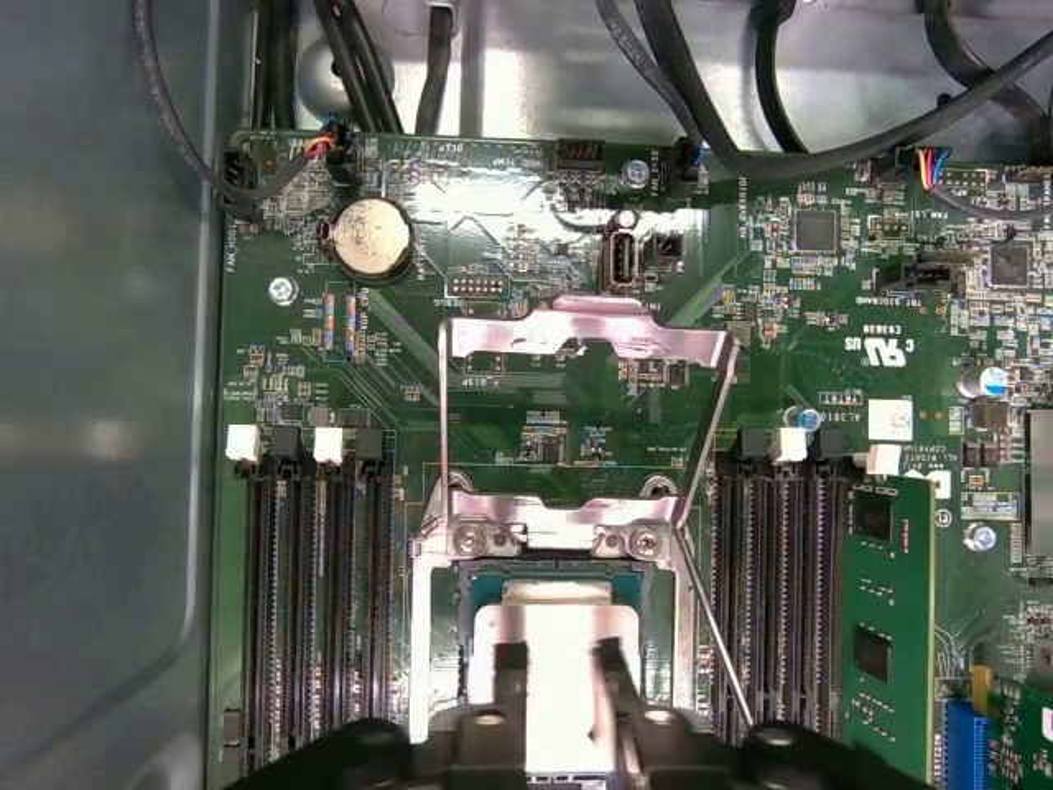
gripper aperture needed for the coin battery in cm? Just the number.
2.3
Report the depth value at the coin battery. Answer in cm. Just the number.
17.0
